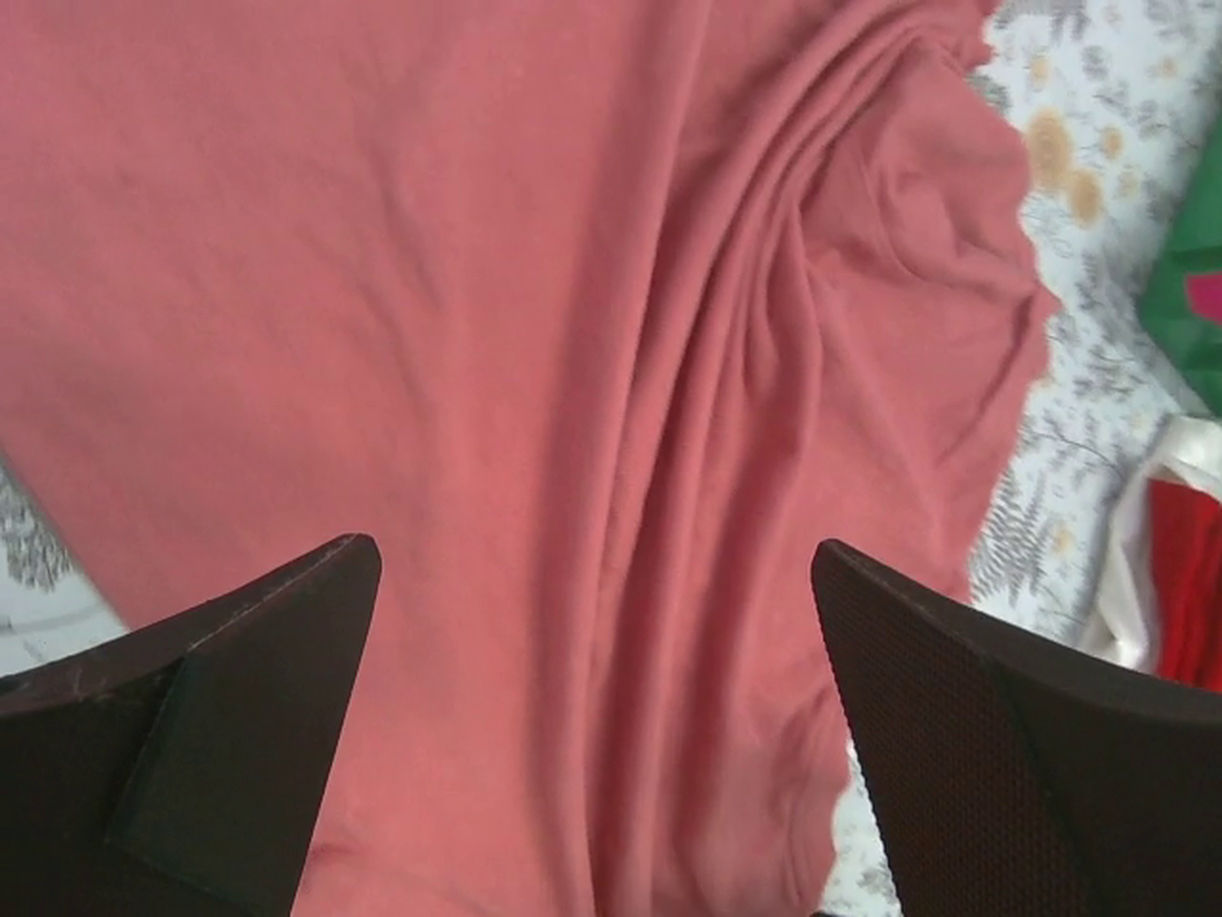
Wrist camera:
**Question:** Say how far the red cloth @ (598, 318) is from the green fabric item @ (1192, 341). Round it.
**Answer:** approximately 37 centimetres

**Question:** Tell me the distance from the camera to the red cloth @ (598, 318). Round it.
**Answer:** approximately 28 centimetres

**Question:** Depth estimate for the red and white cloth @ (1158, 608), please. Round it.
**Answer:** approximately 42 centimetres

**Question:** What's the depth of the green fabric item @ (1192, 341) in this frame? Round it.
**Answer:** approximately 43 centimetres

